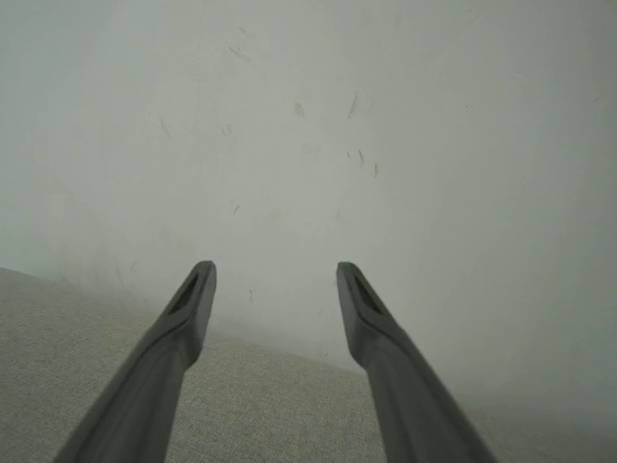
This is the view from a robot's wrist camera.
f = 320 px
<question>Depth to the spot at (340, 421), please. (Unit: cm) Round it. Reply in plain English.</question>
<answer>From the viewpoint of this photo, the spot at (340, 421) is 25 cm away.</answer>
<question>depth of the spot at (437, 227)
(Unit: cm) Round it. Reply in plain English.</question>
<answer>Looking through the camera, the spot at (437, 227) is about 34 cm away.</answer>
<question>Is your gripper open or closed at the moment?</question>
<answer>It's open</answer>
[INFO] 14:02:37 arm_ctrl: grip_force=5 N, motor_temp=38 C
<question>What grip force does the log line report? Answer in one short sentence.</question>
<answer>The log line reports a grip force of 5 N.</answer>
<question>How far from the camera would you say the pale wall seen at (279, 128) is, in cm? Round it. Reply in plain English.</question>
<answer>The image puts the pale wall seen at (279, 128) at a depth of 35 cm.</answer>
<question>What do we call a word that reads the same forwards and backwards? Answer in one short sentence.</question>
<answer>Such a word is called a palindrome.</answer>
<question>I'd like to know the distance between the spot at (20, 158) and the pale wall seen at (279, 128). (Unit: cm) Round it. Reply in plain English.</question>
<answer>The real-world distance between the spot at (20, 158) and the pale wall seen at (279, 128) is approximately 48 cm.</answer>
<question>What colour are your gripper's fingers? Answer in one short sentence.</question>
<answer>The gripper's fingers are dark grey.</answer>
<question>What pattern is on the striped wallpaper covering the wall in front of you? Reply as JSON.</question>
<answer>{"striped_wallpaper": false, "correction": "The wall is plain, with some scuff marks on it."}</answer>
